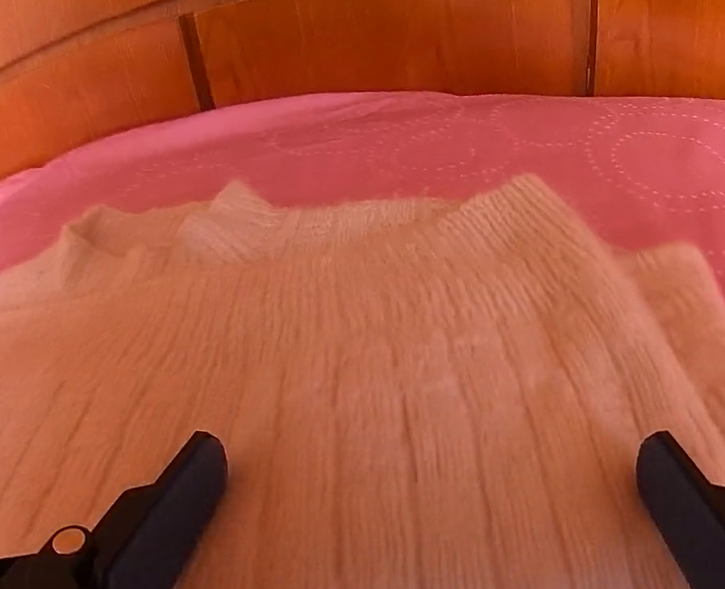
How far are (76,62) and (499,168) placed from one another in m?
0.460

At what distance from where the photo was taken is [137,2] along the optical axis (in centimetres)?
39.3

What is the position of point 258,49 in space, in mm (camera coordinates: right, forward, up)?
(-107, 431, 236)

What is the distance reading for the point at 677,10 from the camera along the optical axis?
0.367 m

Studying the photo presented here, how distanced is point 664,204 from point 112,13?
516mm

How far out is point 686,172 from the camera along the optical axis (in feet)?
0.858

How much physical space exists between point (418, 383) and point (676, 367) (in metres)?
0.077

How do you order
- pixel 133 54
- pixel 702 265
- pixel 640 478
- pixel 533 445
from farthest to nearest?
pixel 133 54 → pixel 702 265 → pixel 533 445 → pixel 640 478

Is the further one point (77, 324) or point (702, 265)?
point (77, 324)

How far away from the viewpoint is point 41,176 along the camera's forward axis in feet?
1.446

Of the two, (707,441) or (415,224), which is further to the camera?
(415,224)

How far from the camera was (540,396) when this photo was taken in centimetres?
12.7

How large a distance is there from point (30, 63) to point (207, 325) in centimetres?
49.2

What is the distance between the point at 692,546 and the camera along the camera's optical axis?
0.228ft

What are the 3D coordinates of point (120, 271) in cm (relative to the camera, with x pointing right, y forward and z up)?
(-12.6, 23.5, 1.2)

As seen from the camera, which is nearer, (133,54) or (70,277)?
(70,277)

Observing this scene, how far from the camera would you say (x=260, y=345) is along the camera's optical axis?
16.5cm

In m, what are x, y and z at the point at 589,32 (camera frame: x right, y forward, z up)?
(0.216, 0.399, 0.261)

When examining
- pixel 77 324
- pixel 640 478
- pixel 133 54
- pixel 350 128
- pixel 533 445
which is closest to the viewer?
pixel 640 478

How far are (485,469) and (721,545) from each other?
6.2cm

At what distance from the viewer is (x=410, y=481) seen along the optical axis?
11.5cm

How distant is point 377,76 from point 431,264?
0.331m

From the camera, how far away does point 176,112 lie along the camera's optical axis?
0.473 metres
